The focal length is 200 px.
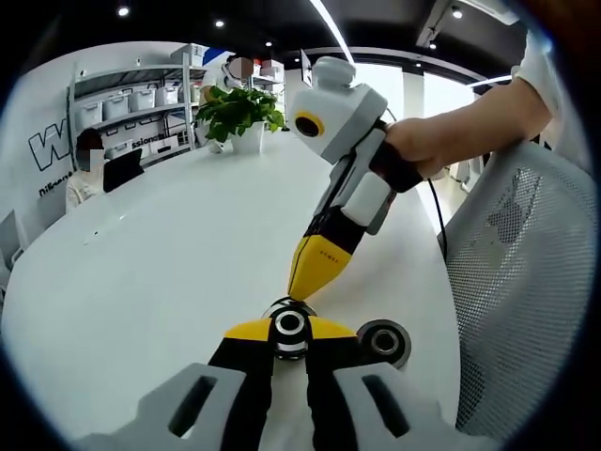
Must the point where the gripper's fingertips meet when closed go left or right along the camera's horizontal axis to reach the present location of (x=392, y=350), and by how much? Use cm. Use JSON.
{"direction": "right", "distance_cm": 5.9}

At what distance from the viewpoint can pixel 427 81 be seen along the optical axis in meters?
3.454

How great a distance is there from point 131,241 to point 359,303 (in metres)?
0.335

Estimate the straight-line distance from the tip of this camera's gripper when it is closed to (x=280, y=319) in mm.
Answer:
19

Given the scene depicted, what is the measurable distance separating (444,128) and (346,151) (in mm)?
101

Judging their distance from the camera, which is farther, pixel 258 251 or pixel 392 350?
pixel 258 251

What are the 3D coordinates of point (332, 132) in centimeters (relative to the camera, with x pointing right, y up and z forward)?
(2.9, 7.8, 14.6)

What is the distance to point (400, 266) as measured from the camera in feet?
0.628

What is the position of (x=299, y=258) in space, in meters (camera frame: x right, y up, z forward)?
(0.001, -0.022, 0.142)

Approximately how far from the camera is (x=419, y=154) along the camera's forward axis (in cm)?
14.2

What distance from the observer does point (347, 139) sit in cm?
14.6

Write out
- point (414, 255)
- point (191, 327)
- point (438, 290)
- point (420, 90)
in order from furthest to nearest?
1. point (420, 90)
2. point (414, 255)
3. point (438, 290)
4. point (191, 327)

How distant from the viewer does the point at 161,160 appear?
2.077 metres

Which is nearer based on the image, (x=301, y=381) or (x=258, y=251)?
(x=301, y=381)

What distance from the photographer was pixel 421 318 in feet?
0.440

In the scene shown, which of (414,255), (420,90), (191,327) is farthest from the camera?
(420,90)

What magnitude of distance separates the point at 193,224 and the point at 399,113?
591.6 cm

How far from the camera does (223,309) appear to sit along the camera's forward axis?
6.07 inches

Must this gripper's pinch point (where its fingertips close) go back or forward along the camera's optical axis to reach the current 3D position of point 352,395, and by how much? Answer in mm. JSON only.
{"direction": "back", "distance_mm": 71}

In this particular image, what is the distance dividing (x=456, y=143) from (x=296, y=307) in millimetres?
205

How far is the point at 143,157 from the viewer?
172.0 centimetres

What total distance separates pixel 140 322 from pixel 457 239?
1.229 feet

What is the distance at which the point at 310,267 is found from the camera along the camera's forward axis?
12.4 centimetres

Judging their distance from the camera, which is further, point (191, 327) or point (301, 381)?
point (191, 327)

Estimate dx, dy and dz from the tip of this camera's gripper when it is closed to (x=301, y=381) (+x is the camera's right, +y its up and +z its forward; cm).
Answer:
(0.0, -4.2, -1.2)

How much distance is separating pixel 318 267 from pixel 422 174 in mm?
142

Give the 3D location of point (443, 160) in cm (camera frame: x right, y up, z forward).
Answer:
(14.3, 6.7, 14.7)
